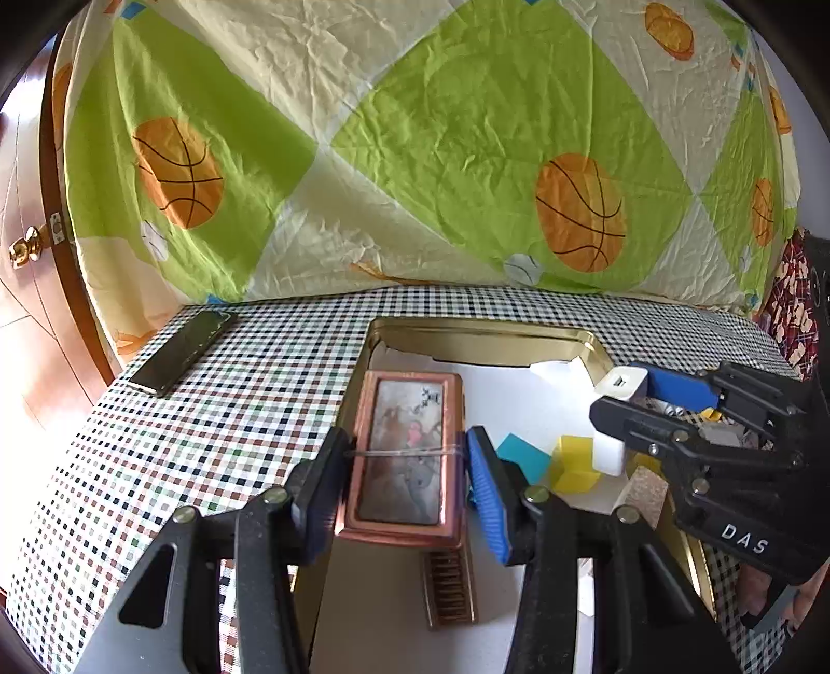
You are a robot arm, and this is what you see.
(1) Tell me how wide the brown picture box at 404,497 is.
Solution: 3.9 centimetres
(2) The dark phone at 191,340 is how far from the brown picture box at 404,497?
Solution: 34.1 centimetres
